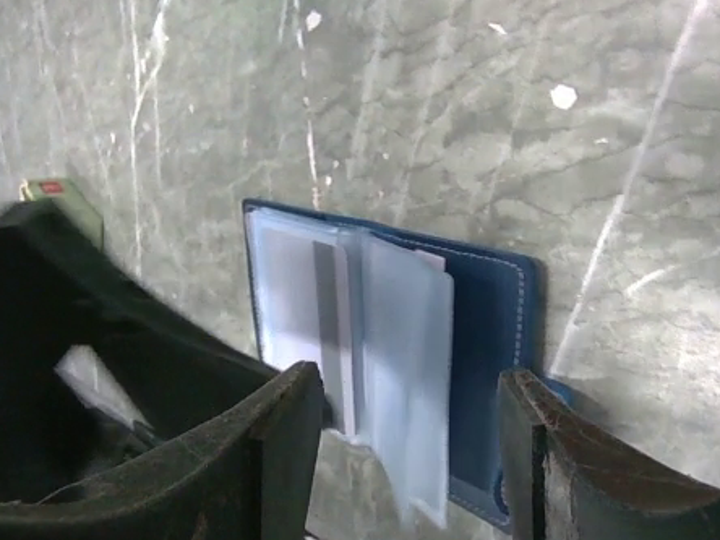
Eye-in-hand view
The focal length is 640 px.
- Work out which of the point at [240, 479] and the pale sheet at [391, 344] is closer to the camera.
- It's the point at [240, 479].
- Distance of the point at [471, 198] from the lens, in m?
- About 0.211 m.
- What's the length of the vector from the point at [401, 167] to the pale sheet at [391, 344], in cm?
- Approximately 6.5 cm.
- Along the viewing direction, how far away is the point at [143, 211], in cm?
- It's about 40.1 cm away.
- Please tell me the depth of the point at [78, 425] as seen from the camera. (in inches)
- The point at [78, 425] sits about 9.1 in away.
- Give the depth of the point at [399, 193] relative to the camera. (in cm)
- I'd say 23.5 cm.
